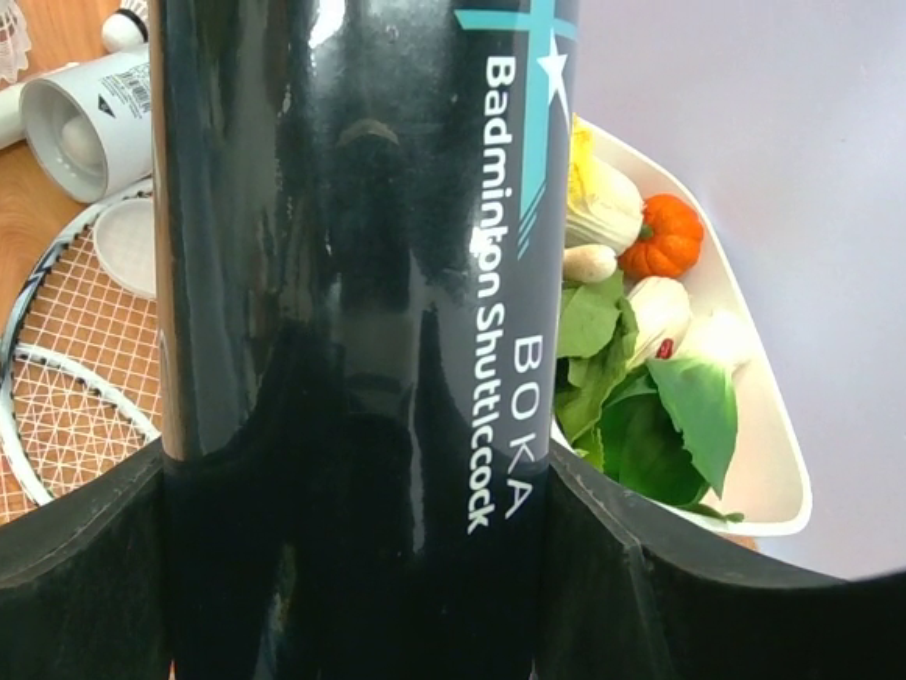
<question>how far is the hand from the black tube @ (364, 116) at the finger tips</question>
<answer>8 centimetres</answer>
